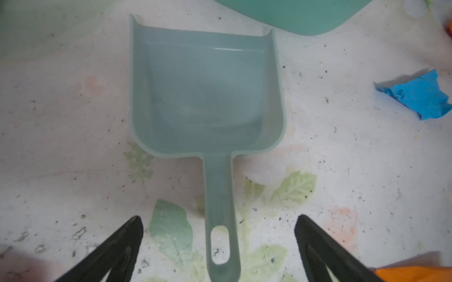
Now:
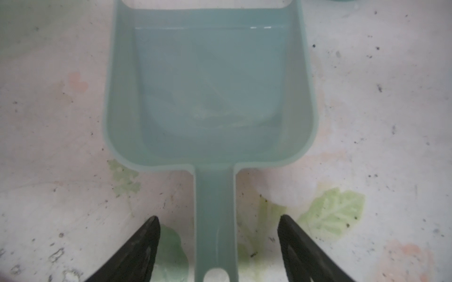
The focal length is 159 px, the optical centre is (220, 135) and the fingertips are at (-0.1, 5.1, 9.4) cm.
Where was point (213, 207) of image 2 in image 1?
[216, 183]
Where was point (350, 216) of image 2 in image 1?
[307, 190]
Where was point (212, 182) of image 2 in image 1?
[216, 165]
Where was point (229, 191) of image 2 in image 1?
[227, 171]
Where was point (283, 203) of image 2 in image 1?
[262, 183]
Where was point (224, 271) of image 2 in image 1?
[226, 229]
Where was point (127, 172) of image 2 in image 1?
[141, 162]
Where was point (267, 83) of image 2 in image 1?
[250, 93]
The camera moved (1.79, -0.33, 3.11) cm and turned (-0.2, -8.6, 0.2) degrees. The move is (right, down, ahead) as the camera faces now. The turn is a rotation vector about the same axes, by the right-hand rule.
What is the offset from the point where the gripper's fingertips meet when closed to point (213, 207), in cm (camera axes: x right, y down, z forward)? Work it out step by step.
Match in image 1: (216, 183)
Lens distortion: small
Without the rotation = (216, 183) rotated by (0.2, 8.6, -0.2) degrees = (240, 183)
Parallax in x = 240 - 213 = 27 px
Pixels from centre = 240 - 220 = 20 px
Depth = (focal length · move right - pixels from centre · move ahead) / parallax = (159 · 1.79 - 20 · 3.11) / 27 = (284.61 - 62.2) / 27 = 222.41 / 27 = 8.2 cm
Right of the camera ≈ -0.4 cm
Down from the camera ≈ 3.5 cm
Offset = (right, down, depth) - fingertips = (-0.4, 3.5, 8.2) - (-0.1, 5.1, 9.4) = (-0.3, -1.6, -1.2) cm
Between the fingers? no
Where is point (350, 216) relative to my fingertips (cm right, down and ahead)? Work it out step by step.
Match in image 1: (307, 190)
Lens distortion: small
Without the rotation = (307, 190) rotated by (0.2, 8.6, -0.2) degrees = (341, 195)
Parallax in y = 195 - 216 = -21 px
Pixels from centre = 195 - 135 = 60 px
Depth = (focal length · move down - pixels from centre · move ahead) / parallax = (159 · (-0.33) - 60 · 3.11) / (-21) = (-52.47 - 186.6) / (-21) = -239.07 / (-21) = 11.4 cm
Right of the camera ≈ 9.4 cm
Down from the camera ≈ 5.4 cm
Offset = (right, down, depth) - fingertips = (9.4, 5.4, 11.4) - (-0.1, 5.1, 9.4) = (9.5, 0.3, 2.0) cm
Between the fingers? no
